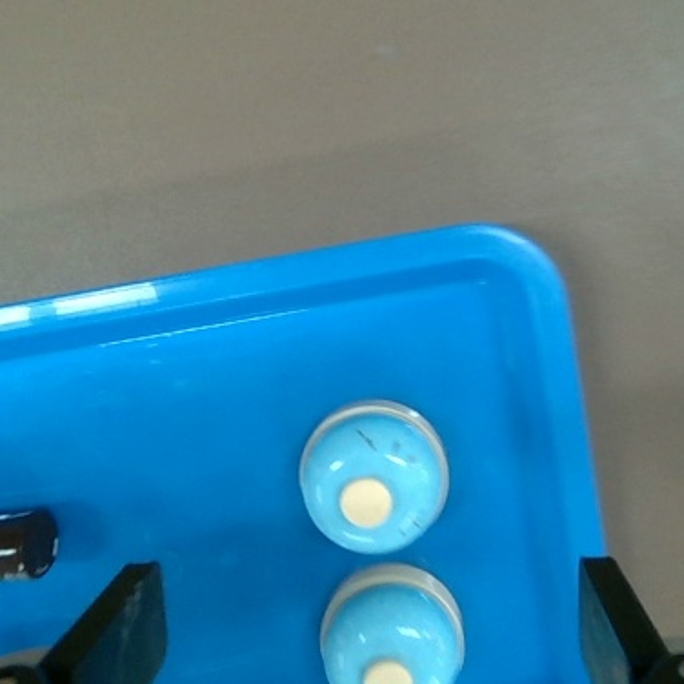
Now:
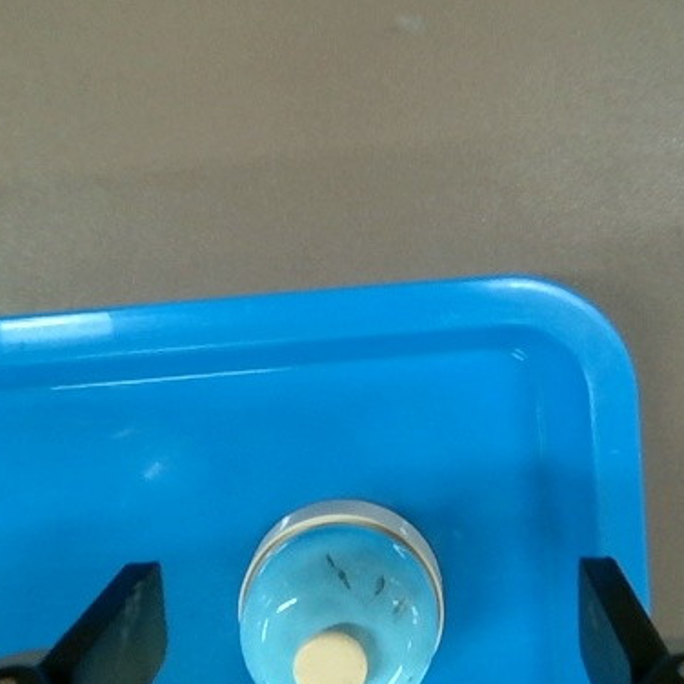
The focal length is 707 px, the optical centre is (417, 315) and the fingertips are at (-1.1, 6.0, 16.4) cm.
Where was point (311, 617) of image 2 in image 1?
[351, 472]
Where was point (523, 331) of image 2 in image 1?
[485, 265]
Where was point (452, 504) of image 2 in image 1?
[448, 407]
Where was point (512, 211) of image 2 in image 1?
[472, 180]
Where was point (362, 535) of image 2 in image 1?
[382, 418]
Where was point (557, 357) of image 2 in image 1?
[511, 285]
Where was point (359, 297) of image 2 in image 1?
[364, 248]
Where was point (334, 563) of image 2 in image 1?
[363, 434]
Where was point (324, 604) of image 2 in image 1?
[359, 462]
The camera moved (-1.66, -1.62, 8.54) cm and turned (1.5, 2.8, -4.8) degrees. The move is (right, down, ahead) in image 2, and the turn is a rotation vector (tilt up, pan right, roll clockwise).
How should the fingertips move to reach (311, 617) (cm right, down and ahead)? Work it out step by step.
Match in image 1: (351, 472)
Lens distortion: small
With the camera's turn undone = (351, 472) rotated by (-1.5, -2.8, 4.8) degrees = (302, 485)
Shift in y = 485 - 617 = -132 px
Pixels from centre = 485 - 315 = 170 px
Depth = (focal length × move down - pixels from centre × move ahead) / shift = (707 × (-1.62) - 170 × 8.54) / (-132) = (-1145.34 - 1451.8) / (-132) = -2597.14 / (-132) = 19.7 cm
Right of the camera = (x - centre x) × depth / focal length = (311 - 417) × 19.7 / 707 = -3.0 cm
Down from the camera = (y - centre y) × depth / focal length = (617 - 315) × 19.7 / 707 = 8.4 cm
Offset = (right, down, depth) - fingertips = (-3.0, 8.4, 19.7) - (-1.1, 6.0, 16.4) = (-1.9, 2.4, 3.3) cm
Between the fingers? no
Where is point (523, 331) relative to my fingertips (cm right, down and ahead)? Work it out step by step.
Match in image 1: (485, 265)
Lens distortion: small
With the camera's turn undone = (485, 265) rotated by (-1.5, -2.8, 4.8) degrees = (453, 288)
Shift in x = 453 - 523 = -70 px
Pixels from centre = 453 - 417 = 36 px
Depth = (focal length × move right - pixels from centre × move ahead) / shift = (707 × (-1.66) - 36 × 8.54) / (-70) = (-1173.62 - 307.44) / (-70) = -1481.06 / (-70) = 21.2 cm
Right of the camera = (x - centre x) × depth / focal length = (523 - 417) × 21.2 / 707 = 3.2 cm
Down from the camera = (y - centre y) × depth / focal length = (331 - 315) × 21.2 / 707 = 0.5 cm
Offset = (right, down, depth) - fingertips = (3.2, 0.5, 21.2) - (-1.1, 6.0, 16.4) = (4.3, -5.5, 4.8) cm
Between the fingers? no
